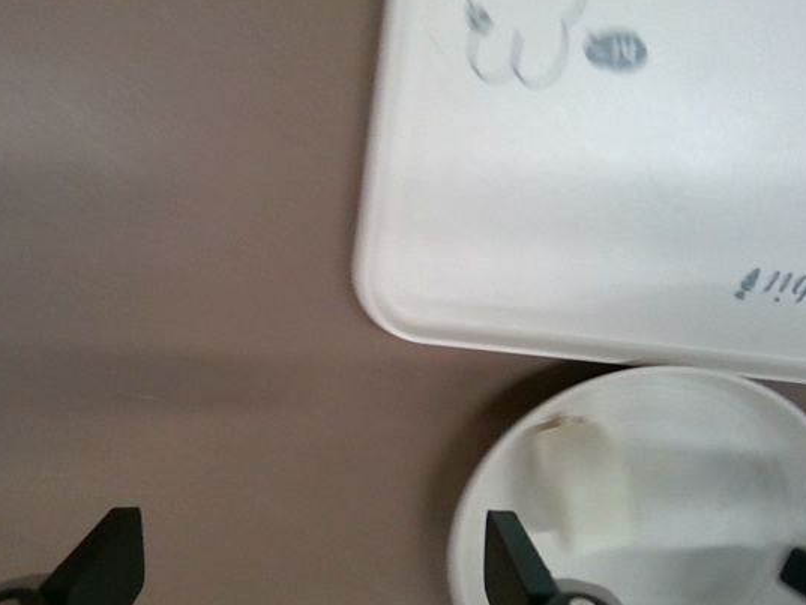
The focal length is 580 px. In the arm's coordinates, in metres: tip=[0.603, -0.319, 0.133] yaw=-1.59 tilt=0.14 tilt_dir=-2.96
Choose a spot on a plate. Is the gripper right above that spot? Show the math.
Plate: pixel (707, 455)
Going straight down, the gripper lands at: (321, 389)
Gap right in the image ≈ 0.201 m
Gap up in the image ≈ -0.041 m
Image right, in the arm's axes = (cos(yaw), sin(yaw)) = (cos(-1.59), sin(-1.59)) = (-0.019, -1.000)
Image up, in the arm's axes = (-sin(yaw), cos(yaw)) = (1.000, -0.019)
Move = gap right * image right + gap up * image up = 0.201 * (-0.019, -1.000) + (-0.041) * (1.000, -0.019) = (-0.045, -0.200) m
Target = tip + move = (0.603, -0.319) + (-0.045, -0.200) = (0.558, -0.519) m
Distance to move = sqrt((-0.045)^2 + (-0.200)^2) = 0.205 m
Lined up (within 0.02 m)? 0.205 >= 0.02, so no
